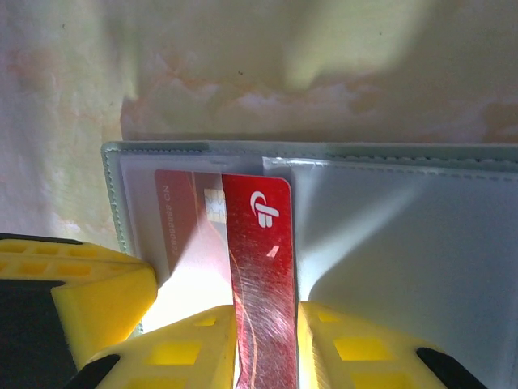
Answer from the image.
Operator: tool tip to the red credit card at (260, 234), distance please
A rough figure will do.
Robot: 25 mm
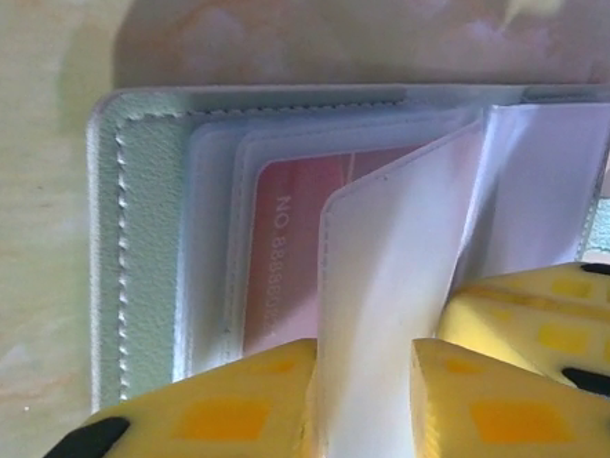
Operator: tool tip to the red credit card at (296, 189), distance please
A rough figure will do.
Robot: 28 mm
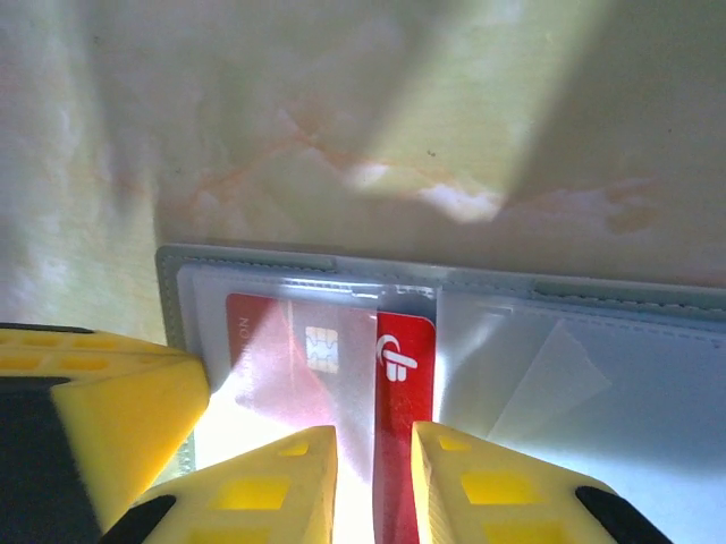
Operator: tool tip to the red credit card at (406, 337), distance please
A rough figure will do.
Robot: 24 mm
